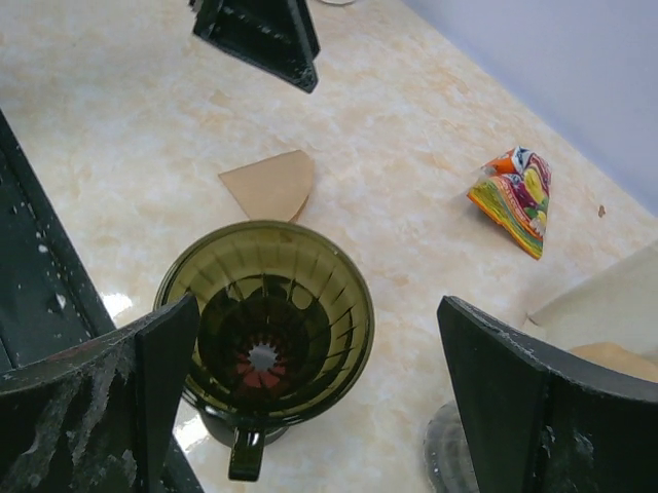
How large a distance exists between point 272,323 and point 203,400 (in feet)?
0.301

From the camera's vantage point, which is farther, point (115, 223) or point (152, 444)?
point (115, 223)

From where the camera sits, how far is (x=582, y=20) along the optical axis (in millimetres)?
586

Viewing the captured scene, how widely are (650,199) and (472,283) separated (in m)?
0.372

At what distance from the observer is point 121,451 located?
9.2 cm

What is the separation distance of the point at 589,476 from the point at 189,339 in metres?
0.117

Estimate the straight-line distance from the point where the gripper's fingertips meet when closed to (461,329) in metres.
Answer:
0.051

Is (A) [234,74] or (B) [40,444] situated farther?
(A) [234,74]

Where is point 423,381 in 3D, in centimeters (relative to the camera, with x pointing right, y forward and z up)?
(9.5, 40.6, -13.3)

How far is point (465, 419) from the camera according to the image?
12.3 cm

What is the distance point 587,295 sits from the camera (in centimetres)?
38.9

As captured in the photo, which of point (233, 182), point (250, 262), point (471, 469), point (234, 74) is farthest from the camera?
point (234, 74)

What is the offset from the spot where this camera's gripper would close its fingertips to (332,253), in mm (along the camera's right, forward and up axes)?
(6, 69, 18)

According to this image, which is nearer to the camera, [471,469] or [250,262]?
[250,262]

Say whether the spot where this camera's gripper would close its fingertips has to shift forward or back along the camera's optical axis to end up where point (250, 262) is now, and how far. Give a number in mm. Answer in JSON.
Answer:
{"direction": "forward", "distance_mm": 80}

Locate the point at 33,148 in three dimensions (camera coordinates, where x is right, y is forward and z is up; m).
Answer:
(-0.340, 0.458, 0.117)

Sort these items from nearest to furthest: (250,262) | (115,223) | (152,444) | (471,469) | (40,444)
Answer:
1. (40,444)
2. (152,444)
3. (250,262)
4. (471,469)
5. (115,223)

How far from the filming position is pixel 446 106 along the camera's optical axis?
2.110 ft

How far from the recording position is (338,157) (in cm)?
54.1

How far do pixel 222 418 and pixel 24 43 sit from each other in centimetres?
62.6

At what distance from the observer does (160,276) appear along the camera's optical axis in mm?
410

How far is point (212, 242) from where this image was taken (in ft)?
0.690

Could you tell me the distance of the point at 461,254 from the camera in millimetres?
498

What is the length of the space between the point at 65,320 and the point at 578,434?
416 mm

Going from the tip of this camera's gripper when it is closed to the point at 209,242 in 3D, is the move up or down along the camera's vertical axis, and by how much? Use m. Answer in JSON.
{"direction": "up", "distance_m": 0.024}

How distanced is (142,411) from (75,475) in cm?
2.7

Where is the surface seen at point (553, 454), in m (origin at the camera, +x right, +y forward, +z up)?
(0.043, 0.076, -0.039)
